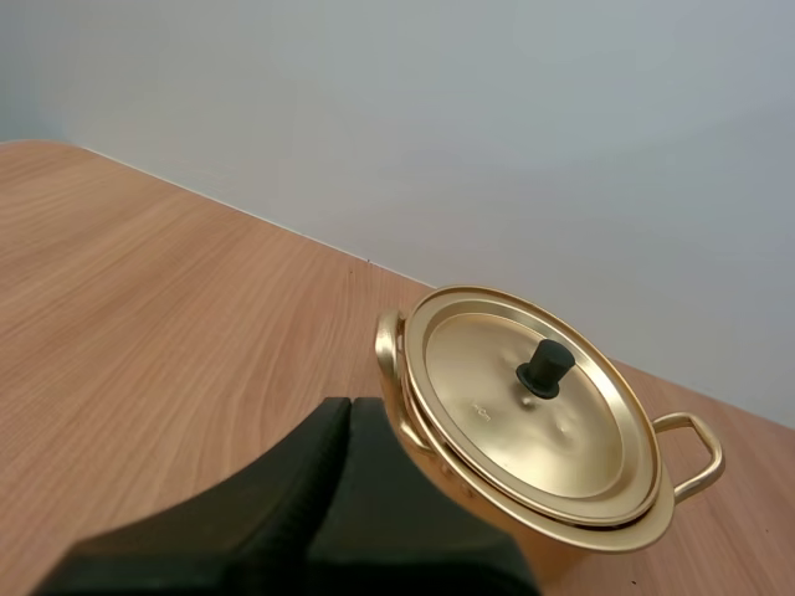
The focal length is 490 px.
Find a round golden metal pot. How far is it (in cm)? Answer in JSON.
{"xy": [553, 537], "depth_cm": 21.1}
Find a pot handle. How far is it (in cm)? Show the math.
Location: (390, 322)
Opposite edges: (384, 312), (412, 447)
Span in the image = sqrt((412 - 384)**2 + (447 - 312)**2) = 138 px
Real span ~ 7.3 cm
Distance = focal length * real span / span in the image = 490 * 7.3 / 138 = 25.9 cm
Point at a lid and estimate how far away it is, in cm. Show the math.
Location: (514, 390)
Opposite edges: (417, 308), (649, 507)
Span in the image = sqrt((649 - 417)**2 + (507 - 308)**2) = 306 px
Real span ~ 15.6 cm
Distance = focal length * real span / span in the image = 490 * 15.6 / 306 = 25.0 cm
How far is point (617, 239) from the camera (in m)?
0.463
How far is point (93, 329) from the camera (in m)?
0.288
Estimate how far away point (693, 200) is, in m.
0.436
